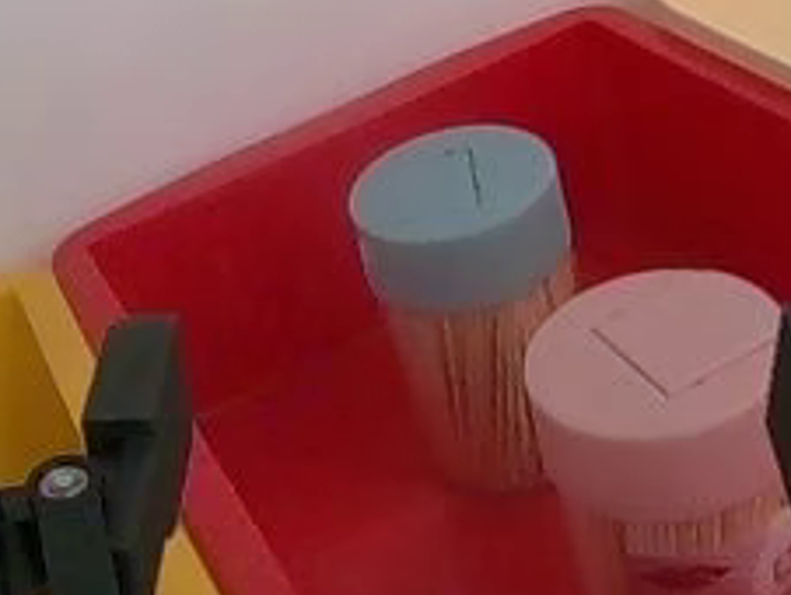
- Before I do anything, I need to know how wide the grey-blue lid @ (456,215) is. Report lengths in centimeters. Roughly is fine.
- About 5 centimeters.
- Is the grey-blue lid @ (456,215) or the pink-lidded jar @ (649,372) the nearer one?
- Pretty sure it's the pink-lidded jar.
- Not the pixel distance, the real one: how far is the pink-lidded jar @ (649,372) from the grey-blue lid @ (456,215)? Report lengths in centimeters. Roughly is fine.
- roughly 8 centimeters
